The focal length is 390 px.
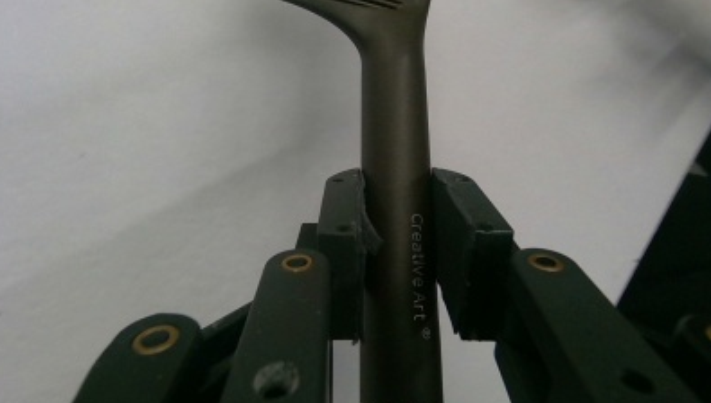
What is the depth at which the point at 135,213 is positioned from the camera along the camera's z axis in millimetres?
132

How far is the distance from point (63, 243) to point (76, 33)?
85 millimetres

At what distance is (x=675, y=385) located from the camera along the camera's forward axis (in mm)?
45

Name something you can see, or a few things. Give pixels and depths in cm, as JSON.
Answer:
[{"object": "comb", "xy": [395, 162], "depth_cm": 9.2}]

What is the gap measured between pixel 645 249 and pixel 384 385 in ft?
0.680

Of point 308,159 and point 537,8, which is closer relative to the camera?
point 308,159

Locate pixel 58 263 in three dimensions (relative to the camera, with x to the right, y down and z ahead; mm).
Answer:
(-91, 19, 119)

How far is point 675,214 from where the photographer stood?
0.235 m

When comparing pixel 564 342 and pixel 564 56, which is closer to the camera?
pixel 564 342

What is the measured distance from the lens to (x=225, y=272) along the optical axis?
136mm

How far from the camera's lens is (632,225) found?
0.218m

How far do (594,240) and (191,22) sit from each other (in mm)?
224

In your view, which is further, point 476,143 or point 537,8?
point 537,8

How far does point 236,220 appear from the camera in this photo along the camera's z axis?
0.471ft

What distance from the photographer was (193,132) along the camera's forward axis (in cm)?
15.1

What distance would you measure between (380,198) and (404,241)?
11 mm

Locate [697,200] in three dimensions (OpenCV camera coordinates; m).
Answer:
(0.219, -0.001, 0.247)

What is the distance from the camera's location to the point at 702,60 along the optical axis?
12.61 inches
